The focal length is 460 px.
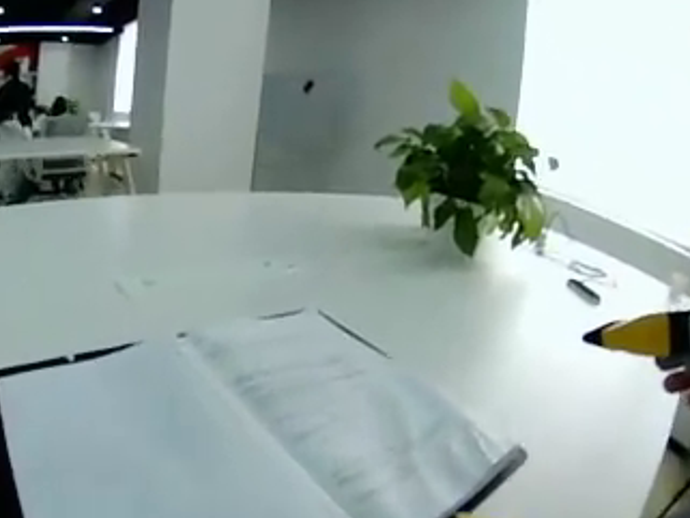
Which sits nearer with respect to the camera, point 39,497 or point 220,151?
point 39,497

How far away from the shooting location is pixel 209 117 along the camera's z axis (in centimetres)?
284.0

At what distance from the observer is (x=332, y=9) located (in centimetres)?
341.0

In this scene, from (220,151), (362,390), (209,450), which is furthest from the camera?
(220,151)

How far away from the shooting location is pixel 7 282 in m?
0.474

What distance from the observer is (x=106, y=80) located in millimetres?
6010

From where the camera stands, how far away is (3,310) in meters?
0.405

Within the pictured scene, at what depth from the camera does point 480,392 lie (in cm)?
46.1

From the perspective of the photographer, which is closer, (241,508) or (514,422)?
(241,508)

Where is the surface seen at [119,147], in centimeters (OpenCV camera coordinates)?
(-127.1, -69.5, 235.9)

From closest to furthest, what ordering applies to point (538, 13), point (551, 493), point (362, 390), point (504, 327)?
point (551, 493) < point (362, 390) < point (504, 327) < point (538, 13)

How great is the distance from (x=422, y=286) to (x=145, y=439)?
54.5 centimetres

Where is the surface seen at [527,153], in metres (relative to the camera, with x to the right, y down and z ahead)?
(0.417, -0.238, 0.937)

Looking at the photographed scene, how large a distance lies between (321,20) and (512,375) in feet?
12.139

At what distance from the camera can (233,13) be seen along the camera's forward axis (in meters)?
2.708

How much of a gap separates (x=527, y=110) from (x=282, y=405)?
2.643 metres

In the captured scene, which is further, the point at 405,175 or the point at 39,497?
the point at 405,175

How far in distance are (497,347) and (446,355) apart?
0.341ft

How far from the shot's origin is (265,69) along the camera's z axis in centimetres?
386.7

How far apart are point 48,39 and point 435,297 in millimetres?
7210

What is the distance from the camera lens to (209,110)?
2825mm

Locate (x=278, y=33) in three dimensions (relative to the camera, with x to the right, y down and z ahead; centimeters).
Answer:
(-48.8, -212.0, 384.5)

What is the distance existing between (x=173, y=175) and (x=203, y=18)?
109.7cm
